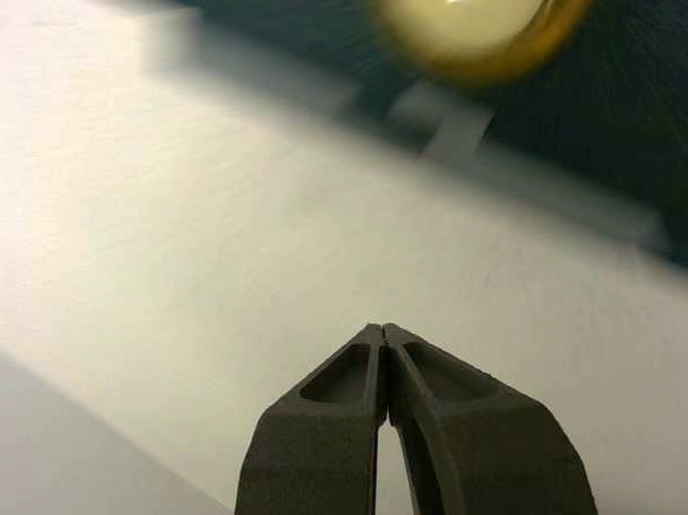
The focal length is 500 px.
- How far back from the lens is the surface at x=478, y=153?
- It's about 18.3 centimetres away.
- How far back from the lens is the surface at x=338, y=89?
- It's about 18.5 centimetres away.
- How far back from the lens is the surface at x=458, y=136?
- It's about 18.2 centimetres away.
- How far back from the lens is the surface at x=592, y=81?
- It's about 15.6 centimetres away.
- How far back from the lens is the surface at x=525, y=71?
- It's about 16.0 centimetres away.
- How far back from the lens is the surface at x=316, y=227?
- It's about 23.0 centimetres away.
